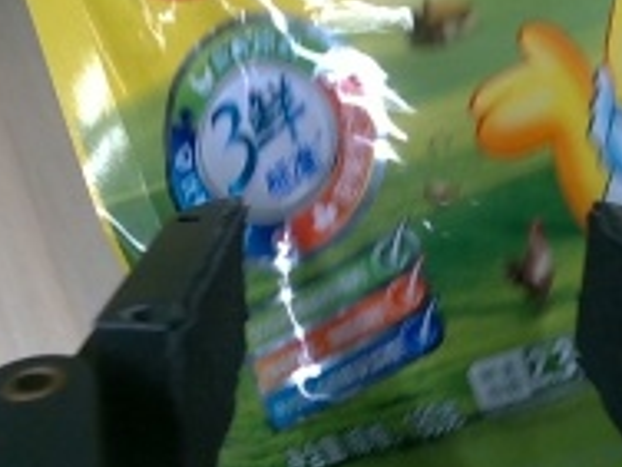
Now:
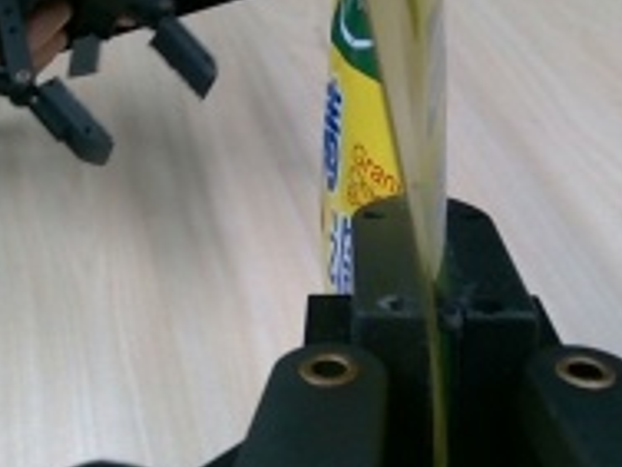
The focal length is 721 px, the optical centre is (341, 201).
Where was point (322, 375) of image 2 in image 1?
on the gripper
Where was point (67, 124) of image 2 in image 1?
out of view
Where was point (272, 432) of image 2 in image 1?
on the gripper
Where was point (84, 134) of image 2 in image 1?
out of view
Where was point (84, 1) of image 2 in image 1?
out of view
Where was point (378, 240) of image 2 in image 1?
on the gripper
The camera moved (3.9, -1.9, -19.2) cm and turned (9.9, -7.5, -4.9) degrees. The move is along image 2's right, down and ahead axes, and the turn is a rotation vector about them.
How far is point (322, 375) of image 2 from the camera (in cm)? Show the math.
In image 1: it moves with the camera, so can't triangulate
Depth by eye ≈ 7.2 cm
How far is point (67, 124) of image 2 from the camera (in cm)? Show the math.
In image 1: out of view, so can't triangulate
Depth by eye ≈ 31.0 cm
